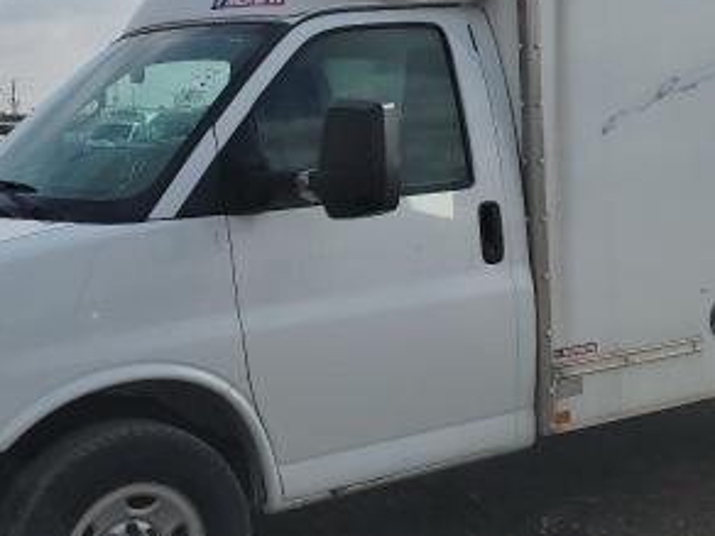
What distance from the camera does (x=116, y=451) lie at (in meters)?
3.96

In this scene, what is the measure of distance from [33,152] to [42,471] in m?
1.39

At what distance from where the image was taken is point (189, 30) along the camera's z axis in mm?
4782

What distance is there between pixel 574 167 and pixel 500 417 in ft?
3.25

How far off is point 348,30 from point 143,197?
3.28 ft

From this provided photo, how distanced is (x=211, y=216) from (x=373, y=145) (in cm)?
60

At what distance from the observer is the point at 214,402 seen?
4.24 meters

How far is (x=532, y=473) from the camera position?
6.25 metres

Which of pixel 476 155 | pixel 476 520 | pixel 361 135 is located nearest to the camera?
pixel 361 135

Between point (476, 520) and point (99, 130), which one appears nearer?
point (99, 130)

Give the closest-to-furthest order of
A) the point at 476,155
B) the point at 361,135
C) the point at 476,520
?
1. the point at 361,135
2. the point at 476,155
3. the point at 476,520

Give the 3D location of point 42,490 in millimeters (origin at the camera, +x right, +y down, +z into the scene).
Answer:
(-945, 668, 3854)

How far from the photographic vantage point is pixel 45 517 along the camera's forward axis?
3.86 meters

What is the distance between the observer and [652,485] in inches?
240

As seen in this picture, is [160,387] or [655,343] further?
[655,343]

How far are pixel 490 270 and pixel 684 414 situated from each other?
10.6ft

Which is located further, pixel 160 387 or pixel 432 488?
pixel 432 488

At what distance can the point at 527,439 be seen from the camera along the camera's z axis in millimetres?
4858

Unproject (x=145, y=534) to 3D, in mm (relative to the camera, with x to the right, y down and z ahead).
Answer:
(-676, 851, 4095)

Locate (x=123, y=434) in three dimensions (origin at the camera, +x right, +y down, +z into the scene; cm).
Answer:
(-73, 52, 399)

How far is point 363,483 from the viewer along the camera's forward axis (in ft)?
14.8

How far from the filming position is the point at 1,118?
23.4 m

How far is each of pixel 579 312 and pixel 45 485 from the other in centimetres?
211
